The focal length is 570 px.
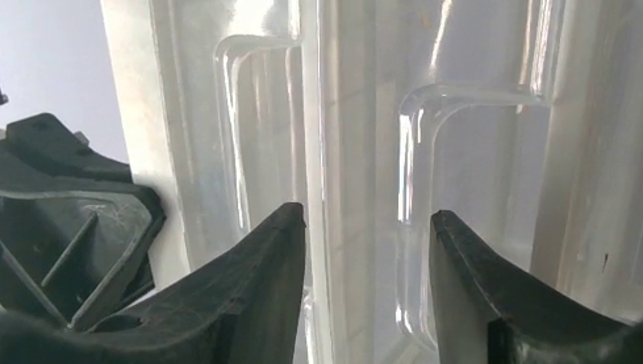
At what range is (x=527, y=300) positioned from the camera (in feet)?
0.273

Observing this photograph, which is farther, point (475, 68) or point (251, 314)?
point (475, 68)

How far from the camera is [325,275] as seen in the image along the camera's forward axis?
180 millimetres

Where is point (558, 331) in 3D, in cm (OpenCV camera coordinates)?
(3.0, 1.9, 6.9)

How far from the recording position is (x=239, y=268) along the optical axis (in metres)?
0.102

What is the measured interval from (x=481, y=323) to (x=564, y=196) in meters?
0.075

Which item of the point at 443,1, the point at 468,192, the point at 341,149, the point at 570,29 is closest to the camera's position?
the point at 570,29

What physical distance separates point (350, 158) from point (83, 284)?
142 mm

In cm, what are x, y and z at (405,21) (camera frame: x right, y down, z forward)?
(2.9, -5.4, 18.7)

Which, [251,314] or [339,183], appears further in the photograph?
[339,183]

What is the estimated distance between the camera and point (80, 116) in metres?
0.683

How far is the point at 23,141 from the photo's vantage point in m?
0.275

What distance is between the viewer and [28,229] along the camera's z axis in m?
0.259

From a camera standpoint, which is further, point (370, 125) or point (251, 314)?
point (370, 125)

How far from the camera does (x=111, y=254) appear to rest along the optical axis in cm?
23.8

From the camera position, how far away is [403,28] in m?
0.187

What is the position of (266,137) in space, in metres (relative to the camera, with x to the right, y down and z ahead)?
(-0.019, -0.016, 0.208)

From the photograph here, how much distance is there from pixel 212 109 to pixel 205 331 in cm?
13.7

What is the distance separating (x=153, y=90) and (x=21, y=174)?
102 millimetres

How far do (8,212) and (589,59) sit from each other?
0.242m

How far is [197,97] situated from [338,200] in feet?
0.206

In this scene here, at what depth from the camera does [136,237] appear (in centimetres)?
22.2

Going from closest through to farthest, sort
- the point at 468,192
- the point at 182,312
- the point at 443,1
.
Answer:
the point at 182,312
the point at 443,1
the point at 468,192
